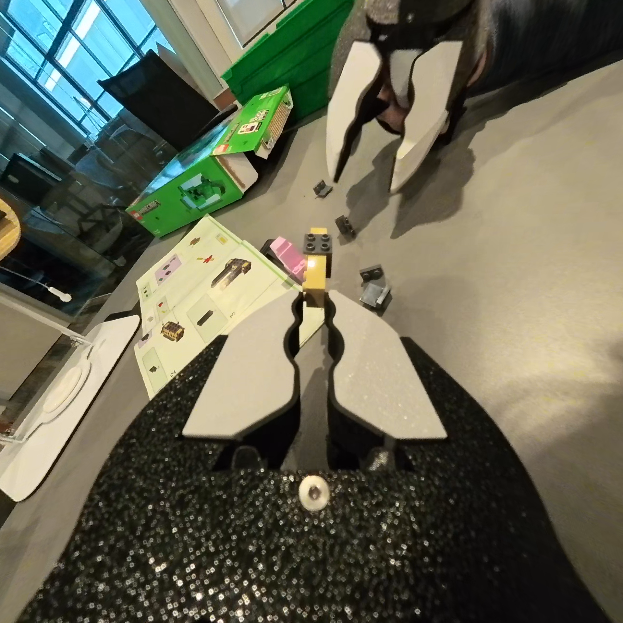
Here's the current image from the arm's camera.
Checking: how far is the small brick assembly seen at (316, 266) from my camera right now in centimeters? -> About 13.7cm.
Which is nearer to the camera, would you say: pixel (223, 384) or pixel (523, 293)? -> Looks like pixel (223, 384).
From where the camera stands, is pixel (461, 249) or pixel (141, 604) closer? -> Pretty sure it's pixel (141, 604).
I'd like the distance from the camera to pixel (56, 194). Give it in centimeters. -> Roughly 322.7cm.
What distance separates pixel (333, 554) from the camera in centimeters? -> It's roughly 4.2cm from the lens.
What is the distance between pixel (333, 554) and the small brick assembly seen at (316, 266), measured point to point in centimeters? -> The distance is about 11.4cm.
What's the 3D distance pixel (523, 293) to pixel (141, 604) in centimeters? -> ~18.1cm
